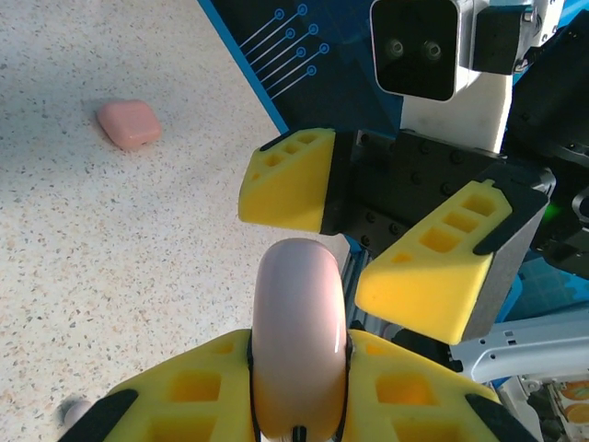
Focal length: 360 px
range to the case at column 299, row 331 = 7 centimetres
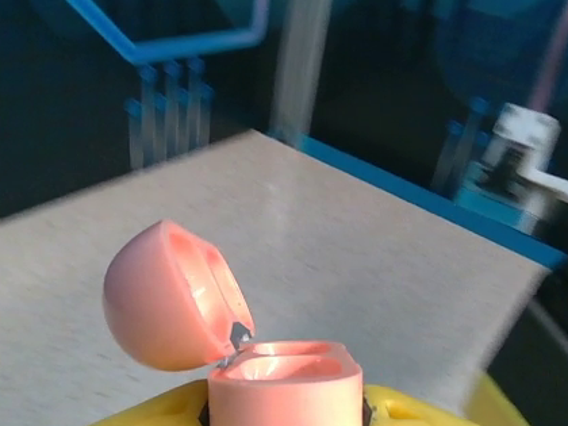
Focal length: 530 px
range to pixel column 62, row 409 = 36 centimetres
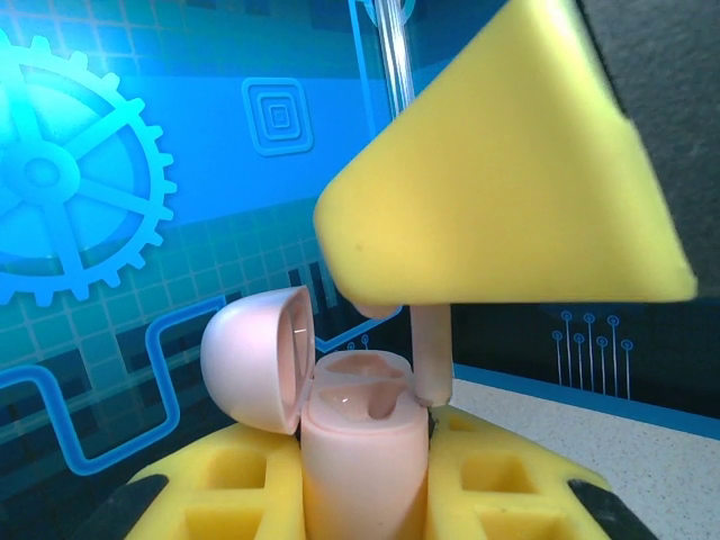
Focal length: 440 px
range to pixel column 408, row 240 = 5 centimetres
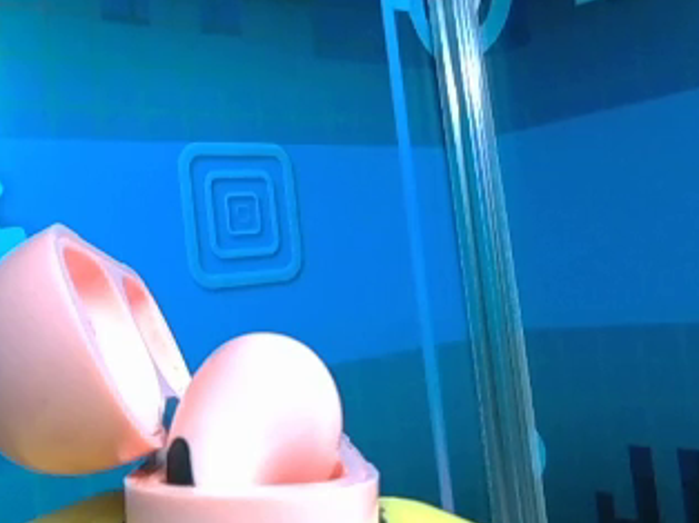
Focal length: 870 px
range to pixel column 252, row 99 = 71 centimetres
